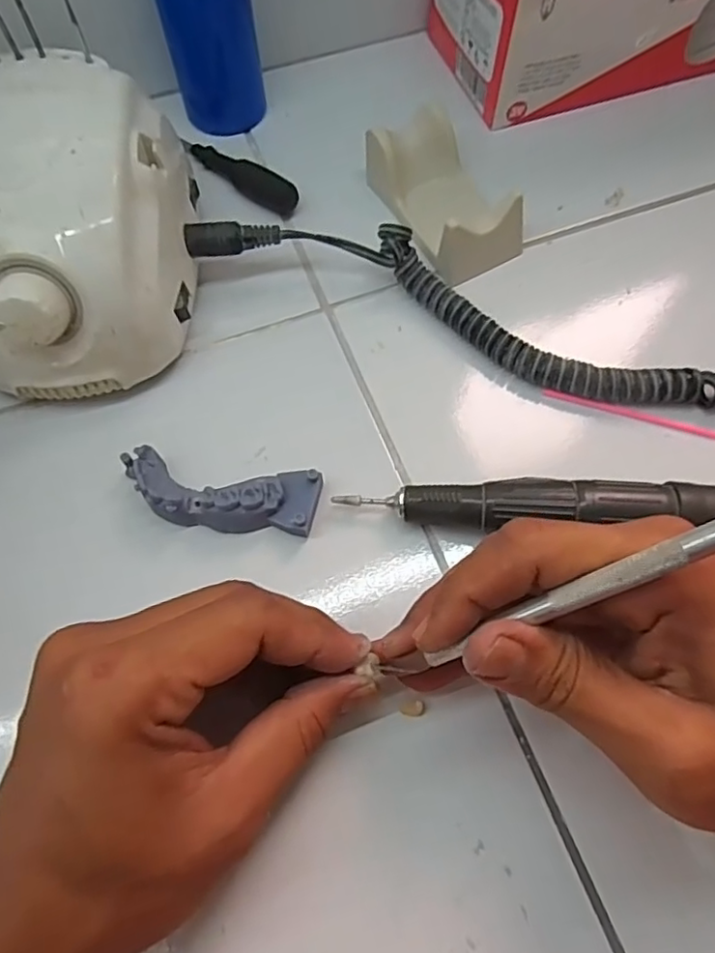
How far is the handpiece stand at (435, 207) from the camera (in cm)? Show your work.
Endpoints: (370, 129), (483, 274)
True size ≈ 9.8 cm
Size in the image = sqrt((483 - 370)^2 + (274 - 129)^2) = 184 px
Focal length ≈ 610 px
Distance = focal length * true size / size in the image = 610 * 9.8 / 184 = 32.5 cm
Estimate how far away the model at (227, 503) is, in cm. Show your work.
Endpoints: (125, 474), (318, 504)
True size ≈ 8.6 cm
Size in the image = sqrt((318 - 125)^2 + (504 - 474)^2) = 195 px
Distance = focal length * true size / size in the image = 610 * 8.6 / 195 = 26.9 cm
